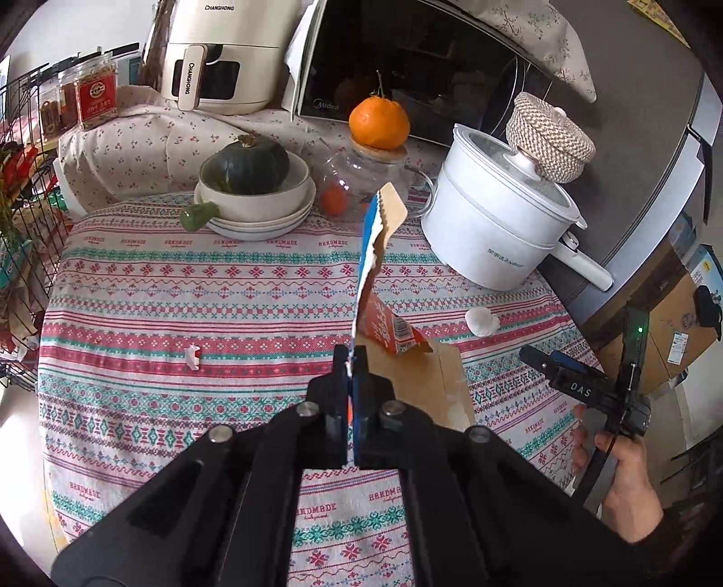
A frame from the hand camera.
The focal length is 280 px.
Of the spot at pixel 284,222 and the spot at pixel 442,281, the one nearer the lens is the spot at pixel 284,222.
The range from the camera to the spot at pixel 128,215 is 31 centimetres.
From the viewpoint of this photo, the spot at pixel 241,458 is 6 centimetres away.
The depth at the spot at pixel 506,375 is 31 centimetres.
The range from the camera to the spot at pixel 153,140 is 34 centimetres.
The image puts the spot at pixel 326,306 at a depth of 31 centimetres.
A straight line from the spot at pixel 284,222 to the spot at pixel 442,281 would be 23 centimetres long.
